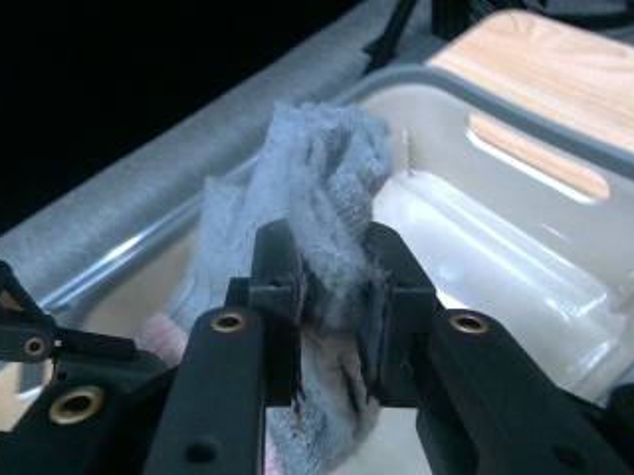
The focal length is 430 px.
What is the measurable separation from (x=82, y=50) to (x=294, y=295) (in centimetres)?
103.3

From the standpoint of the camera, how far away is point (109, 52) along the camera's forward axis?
0.920 m

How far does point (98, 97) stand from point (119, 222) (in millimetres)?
317

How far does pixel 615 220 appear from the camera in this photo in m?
0.221

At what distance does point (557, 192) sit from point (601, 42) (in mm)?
207

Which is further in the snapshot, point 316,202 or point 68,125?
point 68,125

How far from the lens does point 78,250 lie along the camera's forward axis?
106.6 centimetres

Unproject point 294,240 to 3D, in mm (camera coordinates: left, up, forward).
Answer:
(5, -1, 97)

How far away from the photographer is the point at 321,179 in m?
0.111

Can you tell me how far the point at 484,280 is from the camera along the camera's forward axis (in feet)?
0.885

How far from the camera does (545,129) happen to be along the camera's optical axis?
0.217 metres

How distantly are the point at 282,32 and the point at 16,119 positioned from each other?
0.713 meters

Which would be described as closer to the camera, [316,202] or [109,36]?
[316,202]

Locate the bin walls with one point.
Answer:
[555,127]

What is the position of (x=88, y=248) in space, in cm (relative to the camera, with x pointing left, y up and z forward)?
(59.8, -2.9, 107.2)

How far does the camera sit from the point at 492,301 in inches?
10.28

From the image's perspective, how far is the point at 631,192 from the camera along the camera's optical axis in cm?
20.5

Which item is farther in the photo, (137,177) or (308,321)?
(137,177)
